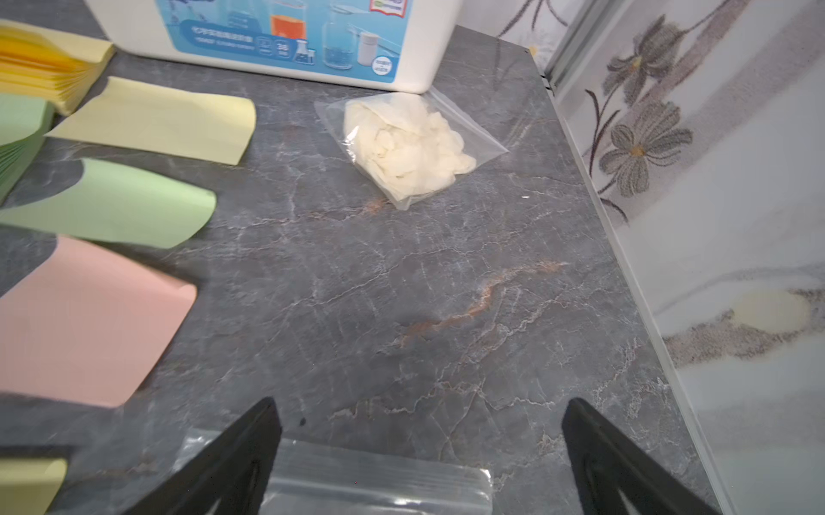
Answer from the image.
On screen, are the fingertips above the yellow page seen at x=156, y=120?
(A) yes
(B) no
B
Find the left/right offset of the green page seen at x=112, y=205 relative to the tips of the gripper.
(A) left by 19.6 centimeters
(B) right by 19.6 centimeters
A
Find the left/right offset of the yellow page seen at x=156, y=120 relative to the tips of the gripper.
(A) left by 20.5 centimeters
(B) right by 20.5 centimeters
A
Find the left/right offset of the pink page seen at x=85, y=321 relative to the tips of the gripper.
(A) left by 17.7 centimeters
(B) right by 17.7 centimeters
A
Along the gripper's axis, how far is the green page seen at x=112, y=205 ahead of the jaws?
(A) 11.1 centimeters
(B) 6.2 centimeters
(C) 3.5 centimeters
A
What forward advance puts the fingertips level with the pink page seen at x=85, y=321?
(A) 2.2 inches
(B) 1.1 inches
A
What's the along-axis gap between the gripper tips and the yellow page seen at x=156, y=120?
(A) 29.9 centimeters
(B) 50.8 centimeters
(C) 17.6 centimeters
C
